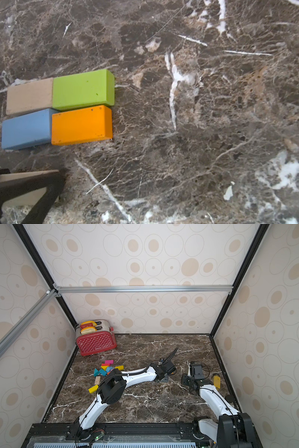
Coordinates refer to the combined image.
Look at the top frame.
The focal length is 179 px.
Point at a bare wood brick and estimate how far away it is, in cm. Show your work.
Location: (29, 95)
Edge pixels: (27, 83), (33, 111)
Span in the image = √((33 − 27)² + (111 − 83)²) = 29 px
Actual span ≈ 3.1 cm
Distance from the camera = focal length × actual span / span in the image = 179 × 3.1 / 29 = 19.1 cm
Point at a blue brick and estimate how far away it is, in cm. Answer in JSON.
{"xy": [27, 129], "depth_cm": 18.0}
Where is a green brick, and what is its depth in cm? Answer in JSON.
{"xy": [82, 90], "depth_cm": 17.2}
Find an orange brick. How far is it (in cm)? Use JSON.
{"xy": [81, 126], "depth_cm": 16.8}
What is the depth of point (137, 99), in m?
0.175
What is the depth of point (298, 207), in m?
0.135
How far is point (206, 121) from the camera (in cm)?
15.8
